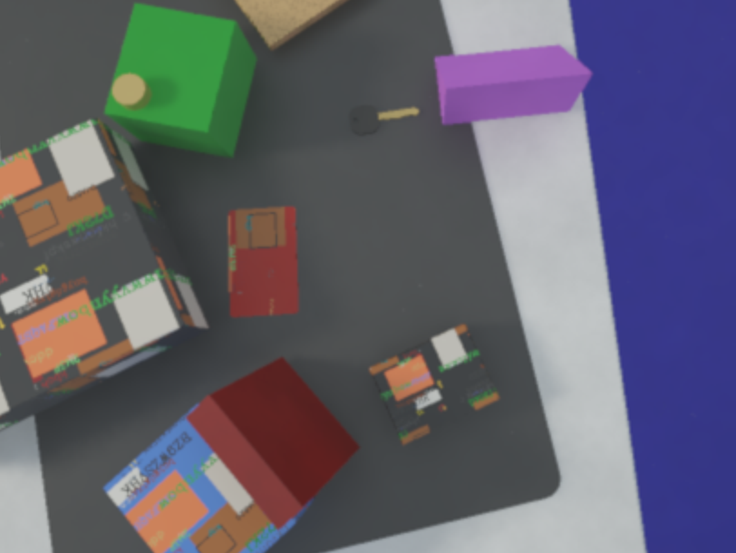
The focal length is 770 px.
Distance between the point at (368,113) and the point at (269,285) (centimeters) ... 16.2
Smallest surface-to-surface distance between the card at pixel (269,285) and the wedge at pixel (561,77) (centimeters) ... 14.0
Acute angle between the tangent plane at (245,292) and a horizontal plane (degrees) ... 0
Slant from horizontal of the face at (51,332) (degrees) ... 0
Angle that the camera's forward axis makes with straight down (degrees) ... 7
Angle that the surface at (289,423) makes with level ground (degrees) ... 72
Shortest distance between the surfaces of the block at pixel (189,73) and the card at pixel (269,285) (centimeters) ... 4.4
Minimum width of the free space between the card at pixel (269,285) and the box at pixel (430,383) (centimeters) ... 7.3
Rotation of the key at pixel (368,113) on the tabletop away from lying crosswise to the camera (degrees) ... 9
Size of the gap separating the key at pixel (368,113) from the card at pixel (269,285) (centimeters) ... 7.9
